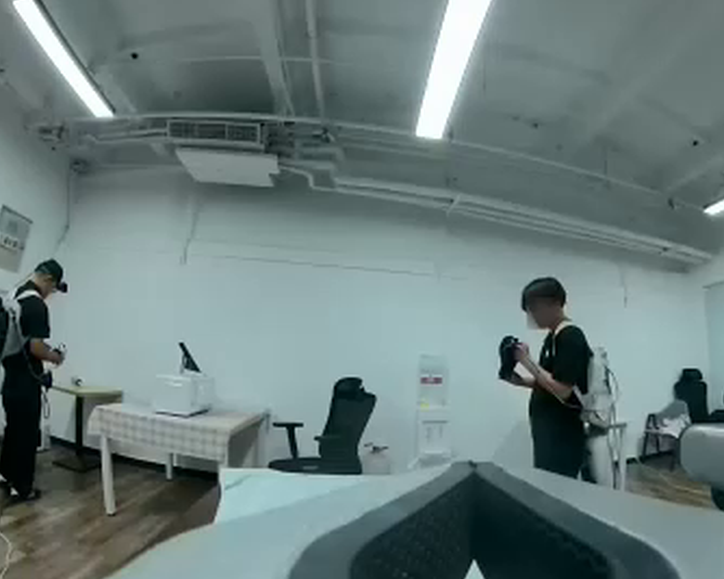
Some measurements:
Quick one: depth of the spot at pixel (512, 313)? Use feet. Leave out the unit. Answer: 10.3
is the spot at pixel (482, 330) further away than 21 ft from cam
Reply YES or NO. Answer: NO
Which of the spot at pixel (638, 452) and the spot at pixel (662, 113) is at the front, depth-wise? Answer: spot at pixel (662, 113)
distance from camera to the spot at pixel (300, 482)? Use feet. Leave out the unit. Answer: 3.7
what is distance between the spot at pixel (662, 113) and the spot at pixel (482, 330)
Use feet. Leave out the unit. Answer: 9.8
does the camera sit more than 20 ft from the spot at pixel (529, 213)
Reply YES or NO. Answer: NO
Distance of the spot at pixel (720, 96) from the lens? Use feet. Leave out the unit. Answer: 5.3
